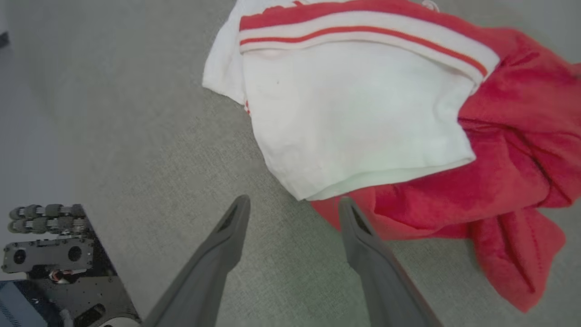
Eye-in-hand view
Estimate the distance between the camera and pixel (x=44, y=146). No need to be exact. Don't use digits.

eight inches

Measure the straight-line distance from pixel (x=167, y=273) to pixel (x=61, y=166). No need to be exact. Don't use digits.

five inches

Need depth of pixel (x=145, y=283) from the camera. No need to be exact. Don't use digits.

six inches

How much further from the camera does pixel (x=169, y=24) appear to be than pixel (x=234, y=158)? No need to be exact. Don't use digits.

one inch

